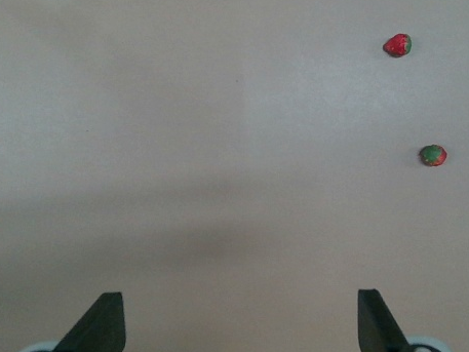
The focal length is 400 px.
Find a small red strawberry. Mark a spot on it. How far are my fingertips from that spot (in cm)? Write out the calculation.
Where the fingertips would meet: pixel (242, 294), depth: about 16.4 cm
Small red strawberry: pixel (399, 45), depth: about 57.6 cm
Ahead = object depth - fingertip depth = 57.6 - 16.4 = 41.2 cm
Right of the fingertips: about 20.2 cm
Down from the fingertips: about -21.2 cm
Total distance = sqrt(ahead^2 + right^2 + down^2) = sqrt(41.2^2 + 20.2^2 + (-21.2)^2) = 50.5 cm
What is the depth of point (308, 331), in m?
0.623
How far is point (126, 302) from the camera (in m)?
0.630
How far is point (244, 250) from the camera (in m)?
0.619
